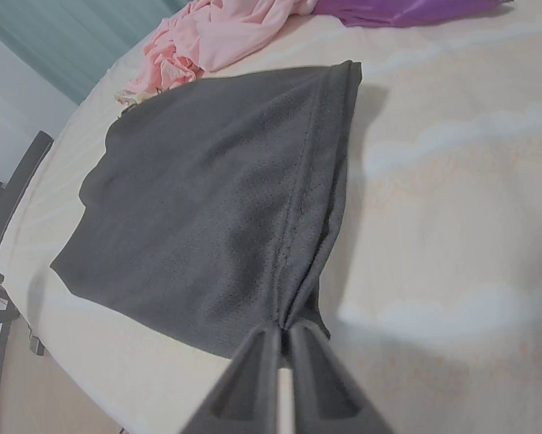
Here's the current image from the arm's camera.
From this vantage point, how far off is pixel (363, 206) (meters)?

Roughly 0.111 meters.

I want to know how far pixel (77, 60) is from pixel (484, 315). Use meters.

The distance is about 2.735 meters.

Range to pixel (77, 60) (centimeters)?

It's 163.4 centimeters away.

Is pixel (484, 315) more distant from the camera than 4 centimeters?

Yep

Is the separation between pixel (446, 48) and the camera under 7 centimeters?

Nope

